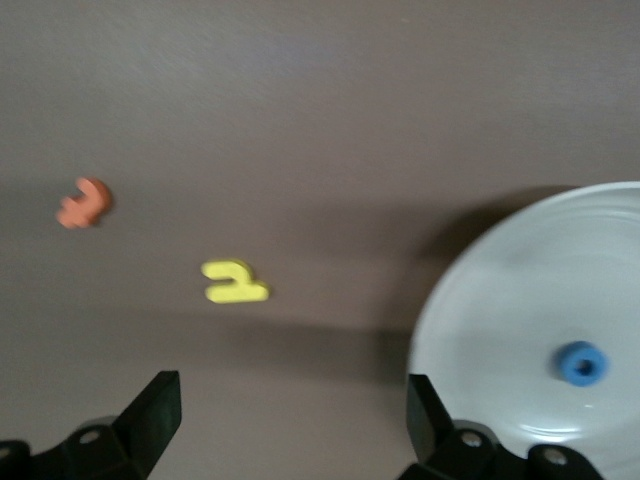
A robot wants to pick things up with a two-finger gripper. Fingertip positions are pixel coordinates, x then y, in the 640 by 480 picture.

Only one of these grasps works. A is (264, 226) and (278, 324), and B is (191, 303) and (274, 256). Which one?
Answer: B

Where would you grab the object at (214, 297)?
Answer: [[234, 240], [242, 313]]

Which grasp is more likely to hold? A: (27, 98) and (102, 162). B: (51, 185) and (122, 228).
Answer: B

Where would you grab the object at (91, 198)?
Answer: [[59, 180], [114, 230]]

